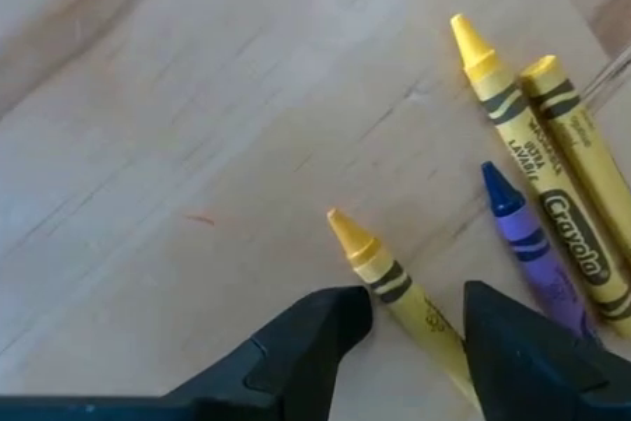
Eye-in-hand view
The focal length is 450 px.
1. What's the distance from the claw tips to the yellow paper-wrapped wax crayon at [393, 286]?
1.1 cm.
2. How would the gripper need to translate, in its own coordinates, for its tips to touch the purple crayon at [533, 252]?
Right: 3.0 cm, then up: 1.4 cm, then forward: 0.1 cm.
